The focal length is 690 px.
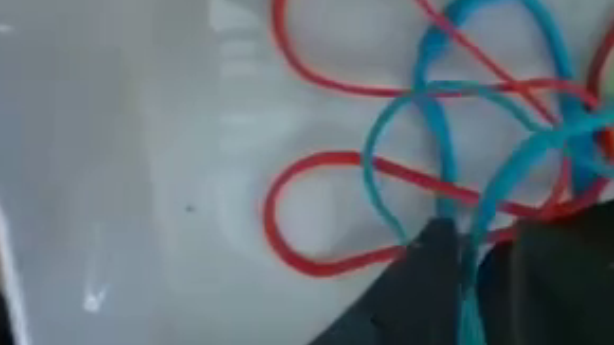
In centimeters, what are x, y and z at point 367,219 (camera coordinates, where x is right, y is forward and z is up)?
(1.4, 15.4, -1.0)

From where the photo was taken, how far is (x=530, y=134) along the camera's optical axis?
0.470ft

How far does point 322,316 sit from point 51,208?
0.222ft

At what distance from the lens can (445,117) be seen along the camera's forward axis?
0.475 ft

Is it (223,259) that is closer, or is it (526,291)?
(526,291)

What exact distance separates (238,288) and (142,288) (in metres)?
0.021

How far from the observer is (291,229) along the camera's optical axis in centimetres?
15.7

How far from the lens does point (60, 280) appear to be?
124 millimetres

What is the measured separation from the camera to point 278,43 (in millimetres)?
145

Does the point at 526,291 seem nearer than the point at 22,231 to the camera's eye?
Yes

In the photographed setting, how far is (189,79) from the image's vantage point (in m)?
0.150

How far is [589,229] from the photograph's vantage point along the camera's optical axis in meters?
0.134

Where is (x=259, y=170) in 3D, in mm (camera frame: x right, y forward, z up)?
(-10, 154, 1)

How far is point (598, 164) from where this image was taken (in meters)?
0.139

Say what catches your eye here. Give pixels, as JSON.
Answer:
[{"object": "blue band", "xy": [441, 134]}]

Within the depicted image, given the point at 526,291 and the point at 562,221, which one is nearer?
the point at 526,291

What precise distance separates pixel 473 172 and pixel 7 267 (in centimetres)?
9.0

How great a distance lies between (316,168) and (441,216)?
0.030m
